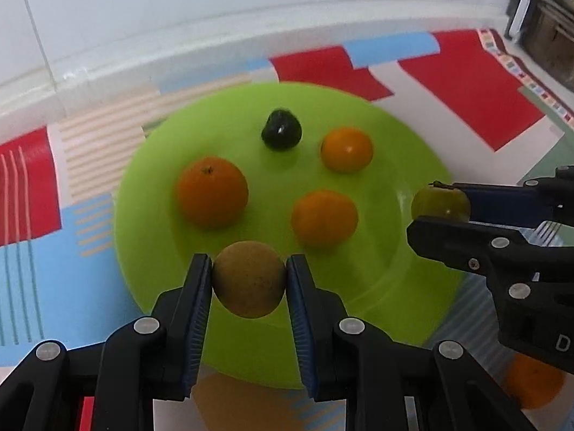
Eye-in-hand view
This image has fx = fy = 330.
Does a push to the right in the image carry the green fruit located at x=436, y=201 toward or away from the orange fruit located at x=211, y=189?
Away from
If the green fruit located at x=436, y=201 is to end up where the brown fruit located at x=247, y=270 is now, must it go right or left in the camera view?
Left
Switching sharp focus from the orange fruit located at x=211, y=189 to the brown fruit located at x=247, y=270, should the focus distance move nearer or farther?
Nearer
Which wording, closer to or farther from, turns 'the brown fruit located at x=247, y=270 is ___ the lens than the orange fruit located at x=211, y=189' into an incorrect statement?
Farther from
